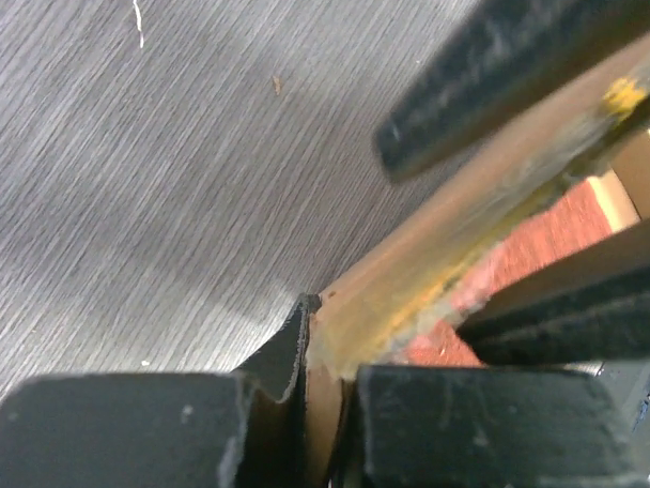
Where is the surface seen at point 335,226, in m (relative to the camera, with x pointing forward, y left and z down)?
(0.231, -0.006, -0.010)

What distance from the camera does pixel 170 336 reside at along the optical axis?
0.676 feet

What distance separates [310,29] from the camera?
0.219 m

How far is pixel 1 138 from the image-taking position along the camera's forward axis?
178mm

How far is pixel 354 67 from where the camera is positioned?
0.228 meters

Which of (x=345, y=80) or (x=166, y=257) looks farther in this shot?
(x=345, y=80)

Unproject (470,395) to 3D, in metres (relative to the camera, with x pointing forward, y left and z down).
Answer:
(0.033, -0.012, 0.012)

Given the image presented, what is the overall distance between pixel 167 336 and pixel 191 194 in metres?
0.071

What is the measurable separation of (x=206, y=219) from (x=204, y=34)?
8.8 centimetres

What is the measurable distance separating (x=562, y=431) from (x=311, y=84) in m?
0.215

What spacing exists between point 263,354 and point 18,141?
0.536ft

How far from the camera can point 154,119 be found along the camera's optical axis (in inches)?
7.77

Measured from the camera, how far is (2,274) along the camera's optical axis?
18.1cm

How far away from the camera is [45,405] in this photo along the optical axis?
0.033 m

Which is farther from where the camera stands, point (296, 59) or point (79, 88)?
point (296, 59)

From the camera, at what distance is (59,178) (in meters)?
0.186

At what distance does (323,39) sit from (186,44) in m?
0.069

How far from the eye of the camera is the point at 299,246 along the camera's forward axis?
0.225 metres

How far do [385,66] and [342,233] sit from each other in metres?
0.096

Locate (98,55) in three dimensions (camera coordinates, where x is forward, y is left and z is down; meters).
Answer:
(0.188, 0.101, -0.084)

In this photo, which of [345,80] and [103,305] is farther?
[345,80]
